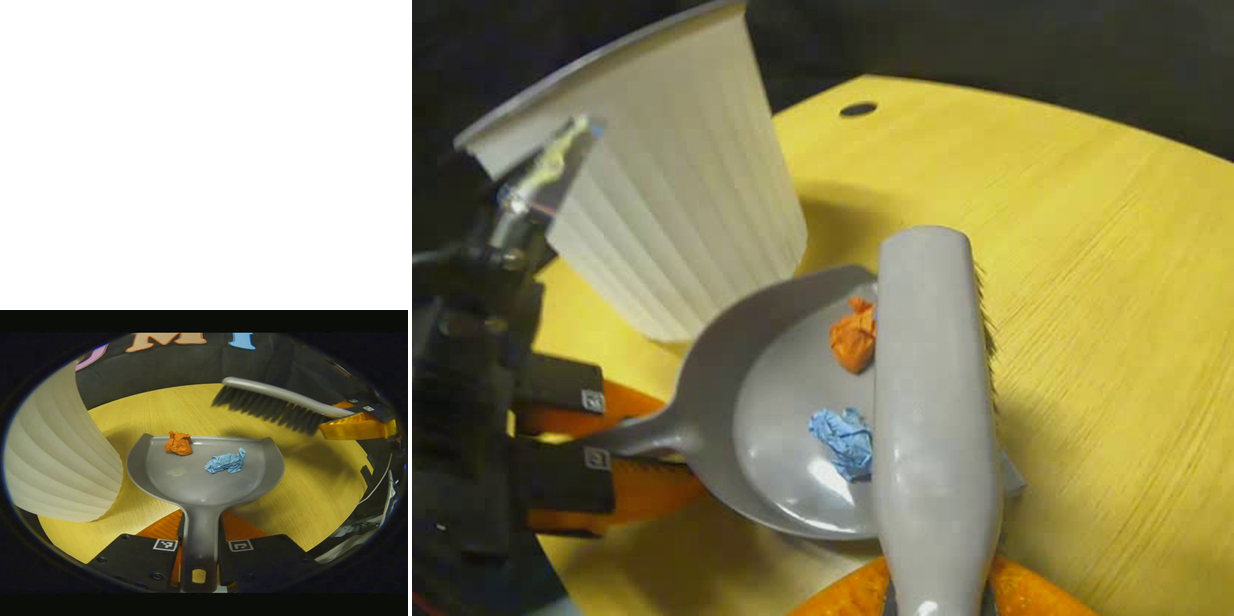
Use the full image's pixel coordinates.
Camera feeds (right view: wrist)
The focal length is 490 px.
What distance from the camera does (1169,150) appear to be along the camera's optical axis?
33.8cm

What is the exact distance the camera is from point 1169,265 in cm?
25.0

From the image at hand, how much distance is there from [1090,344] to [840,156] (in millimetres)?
293

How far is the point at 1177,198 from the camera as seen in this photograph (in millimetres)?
292

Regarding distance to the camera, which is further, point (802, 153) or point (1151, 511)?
point (802, 153)

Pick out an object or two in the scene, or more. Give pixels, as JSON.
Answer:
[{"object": "pan", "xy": [773, 414]}, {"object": "broom", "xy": [934, 414]}, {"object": "bin", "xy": [670, 206]}]

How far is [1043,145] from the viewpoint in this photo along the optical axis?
0.38m

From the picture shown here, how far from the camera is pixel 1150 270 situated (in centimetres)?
25.1

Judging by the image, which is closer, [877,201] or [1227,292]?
[1227,292]

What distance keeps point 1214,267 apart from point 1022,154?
18.9 cm

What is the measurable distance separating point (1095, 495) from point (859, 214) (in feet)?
0.88

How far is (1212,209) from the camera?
10.90 inches

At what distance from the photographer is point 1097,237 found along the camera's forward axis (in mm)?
281

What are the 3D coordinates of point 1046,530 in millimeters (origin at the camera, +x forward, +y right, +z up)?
(177, 96, -108)

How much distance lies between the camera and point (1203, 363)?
199 mm

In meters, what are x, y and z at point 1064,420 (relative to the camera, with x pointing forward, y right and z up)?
(0.207, 0.114, -0.058)

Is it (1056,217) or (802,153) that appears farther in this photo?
(802,153)

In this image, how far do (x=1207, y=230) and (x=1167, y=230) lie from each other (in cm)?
3.4
